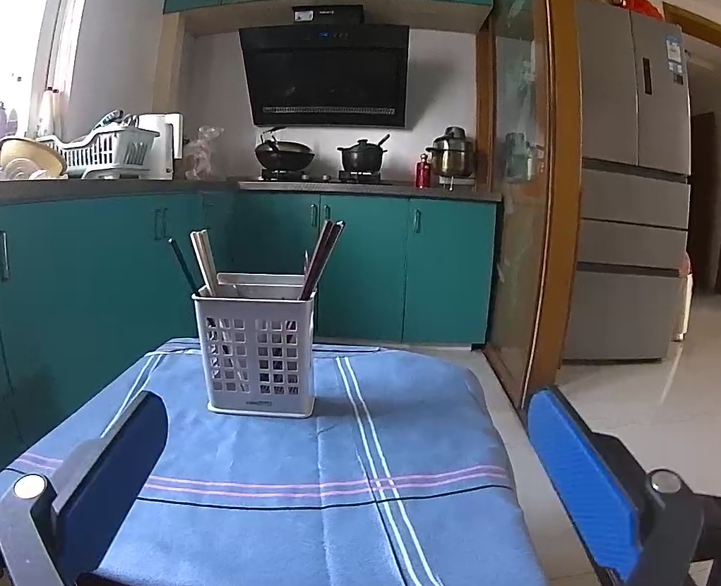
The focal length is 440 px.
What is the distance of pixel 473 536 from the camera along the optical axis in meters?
0.33

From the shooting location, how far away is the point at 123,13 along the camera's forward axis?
1569mm

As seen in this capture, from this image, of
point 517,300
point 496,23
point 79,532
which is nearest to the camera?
point 79,532

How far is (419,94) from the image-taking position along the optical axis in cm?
240.4

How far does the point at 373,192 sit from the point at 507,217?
0.65 m

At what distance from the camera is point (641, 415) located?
1.48 m

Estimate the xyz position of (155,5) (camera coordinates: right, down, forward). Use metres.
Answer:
(-1.132, -1.574, 1.817)

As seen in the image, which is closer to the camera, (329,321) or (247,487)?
(247,487)

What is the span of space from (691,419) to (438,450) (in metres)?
1.65

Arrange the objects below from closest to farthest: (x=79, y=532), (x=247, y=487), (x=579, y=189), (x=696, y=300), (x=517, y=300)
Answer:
1. (x=79, y=532)
2. (x=247, y=487)
3. (x=579, y=189)
4. (x=517, y=300)
5. (x=696, y=300)

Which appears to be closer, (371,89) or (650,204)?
(650,204)

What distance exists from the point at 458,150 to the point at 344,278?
0.97 meters

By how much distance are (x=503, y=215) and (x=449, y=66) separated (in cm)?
107.0

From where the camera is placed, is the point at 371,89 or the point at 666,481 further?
the point at 371,89

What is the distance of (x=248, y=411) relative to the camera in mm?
540

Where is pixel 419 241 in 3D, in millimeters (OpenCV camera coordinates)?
(282, -244, 2072)

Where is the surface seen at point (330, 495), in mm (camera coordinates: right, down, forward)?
(-28, 197, 392)

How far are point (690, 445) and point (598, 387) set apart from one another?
566 mm

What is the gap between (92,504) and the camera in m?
0.07

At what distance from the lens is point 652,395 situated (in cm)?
163.4

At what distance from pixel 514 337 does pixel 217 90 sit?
7.269 feet

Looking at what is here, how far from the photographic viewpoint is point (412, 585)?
279 mm

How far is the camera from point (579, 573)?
2.495 feet
